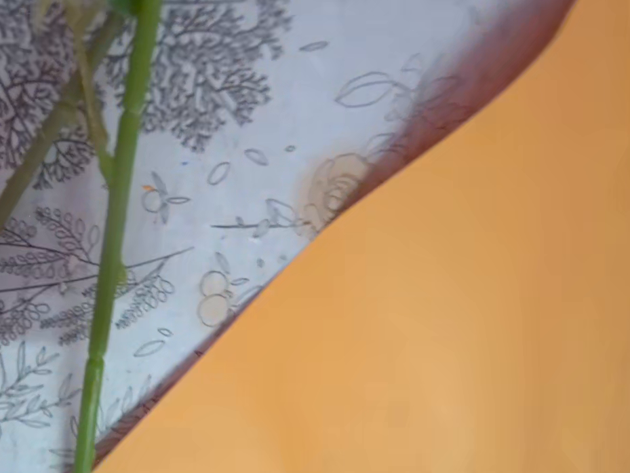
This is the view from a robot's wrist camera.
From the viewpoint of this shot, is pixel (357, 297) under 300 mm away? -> Yes
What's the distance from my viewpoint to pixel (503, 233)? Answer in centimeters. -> Looks like 20.2 cm.
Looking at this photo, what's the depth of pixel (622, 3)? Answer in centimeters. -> It's roughly 20.5 cm from the lens.
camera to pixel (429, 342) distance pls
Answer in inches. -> That's 7.6 in.
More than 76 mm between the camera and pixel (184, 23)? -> Yes
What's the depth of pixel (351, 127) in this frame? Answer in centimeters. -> Maybe 14.7 cm.
